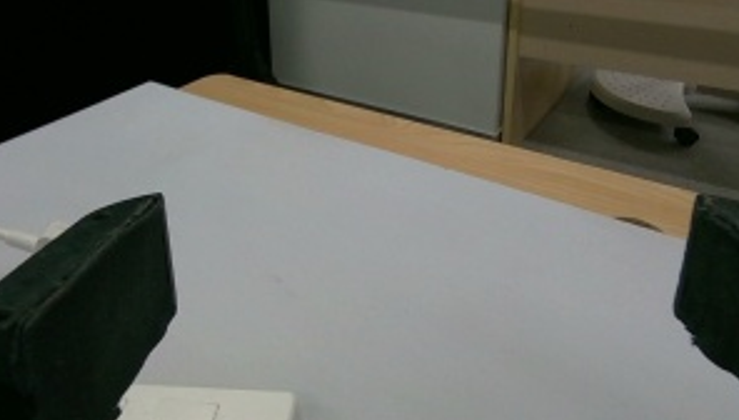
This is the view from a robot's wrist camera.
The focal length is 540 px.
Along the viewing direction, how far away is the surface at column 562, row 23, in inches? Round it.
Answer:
51
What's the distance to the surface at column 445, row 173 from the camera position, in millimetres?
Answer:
437
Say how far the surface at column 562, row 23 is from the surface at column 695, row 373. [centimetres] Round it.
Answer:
120
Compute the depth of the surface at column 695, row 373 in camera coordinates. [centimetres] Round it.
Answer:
27
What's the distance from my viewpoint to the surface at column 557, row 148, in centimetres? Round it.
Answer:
157
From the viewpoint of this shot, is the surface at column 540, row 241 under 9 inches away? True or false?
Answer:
false
